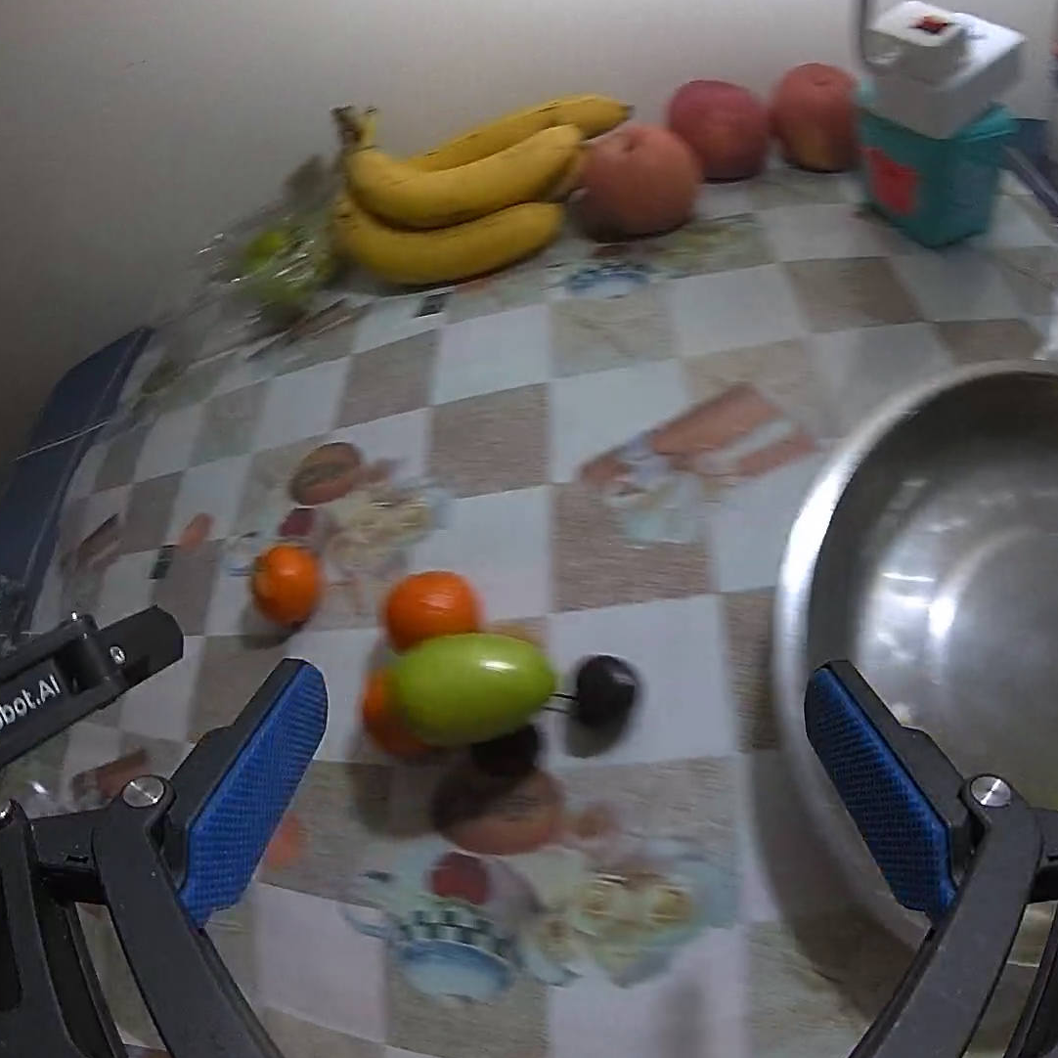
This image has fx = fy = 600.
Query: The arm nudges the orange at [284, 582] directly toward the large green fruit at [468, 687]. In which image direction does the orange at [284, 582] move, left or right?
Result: right
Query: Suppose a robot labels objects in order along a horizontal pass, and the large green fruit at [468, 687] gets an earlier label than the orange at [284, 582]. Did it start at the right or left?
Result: right
